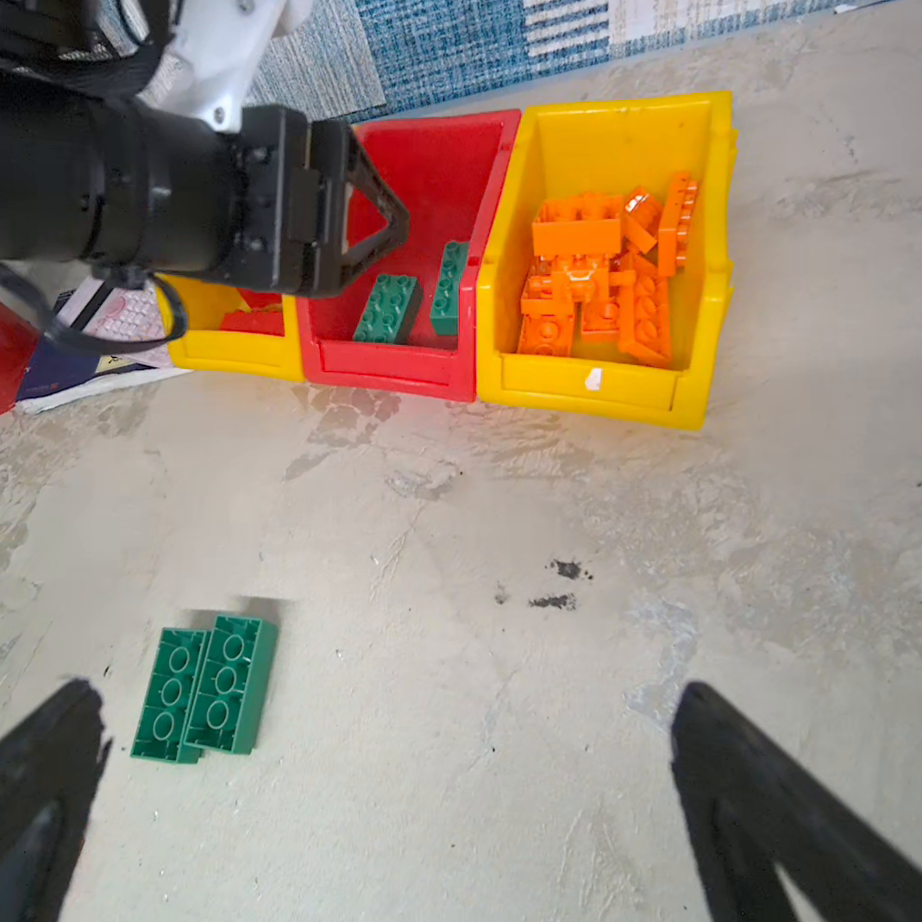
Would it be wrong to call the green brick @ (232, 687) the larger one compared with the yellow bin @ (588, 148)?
yes
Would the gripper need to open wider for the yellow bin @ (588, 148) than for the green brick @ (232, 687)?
yes
